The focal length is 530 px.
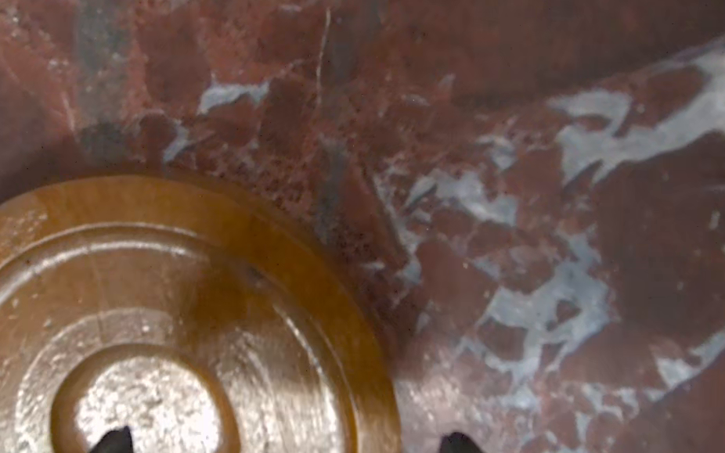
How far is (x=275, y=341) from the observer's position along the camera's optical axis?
108 mm

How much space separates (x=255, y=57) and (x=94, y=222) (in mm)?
44

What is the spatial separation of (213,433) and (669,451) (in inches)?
3.93

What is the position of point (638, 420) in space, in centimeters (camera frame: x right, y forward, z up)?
(5.8, 13.3, -3.8)

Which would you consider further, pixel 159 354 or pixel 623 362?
pixel 623 362

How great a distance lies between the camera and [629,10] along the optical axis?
107 millimetres

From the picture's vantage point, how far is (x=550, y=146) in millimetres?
113

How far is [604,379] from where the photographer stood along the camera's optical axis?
0.13m

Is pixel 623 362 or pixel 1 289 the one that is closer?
pixel 1 289

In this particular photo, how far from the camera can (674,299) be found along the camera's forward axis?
12.5cm

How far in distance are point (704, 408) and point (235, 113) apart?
0.12m

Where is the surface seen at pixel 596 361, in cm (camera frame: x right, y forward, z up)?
(4.8, 12.8, -2.6)

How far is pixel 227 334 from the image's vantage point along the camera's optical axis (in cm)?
10.7

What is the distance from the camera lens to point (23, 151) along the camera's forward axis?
0.331 feet

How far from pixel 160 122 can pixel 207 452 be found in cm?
6.7

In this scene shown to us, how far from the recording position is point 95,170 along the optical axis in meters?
0.10

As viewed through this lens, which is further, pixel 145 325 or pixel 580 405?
pixel 580 405

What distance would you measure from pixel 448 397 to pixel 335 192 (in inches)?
1.98

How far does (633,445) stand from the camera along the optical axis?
134 mm

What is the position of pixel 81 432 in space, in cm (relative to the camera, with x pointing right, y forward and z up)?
(-6.1, 11.3, -4.2)

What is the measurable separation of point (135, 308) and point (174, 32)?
0.173ft
